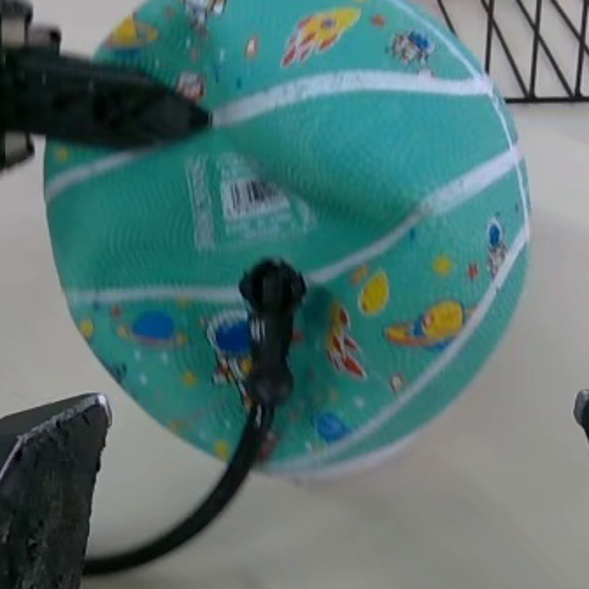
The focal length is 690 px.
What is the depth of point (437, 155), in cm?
20.4
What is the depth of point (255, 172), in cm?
23.6
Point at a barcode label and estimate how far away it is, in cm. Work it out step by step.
Location: (251, 197)
Edges: (223, 201), (282, 192)
Size in pixels = sqrt((282 - 223)^2 + (201 - 192)^2) = 60 px
Real size ≈ 2.2 cm
Distance = focal length * real size / size in pixels = 690 * 2.2 / 60 = 25.3 cm
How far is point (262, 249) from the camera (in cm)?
23.7
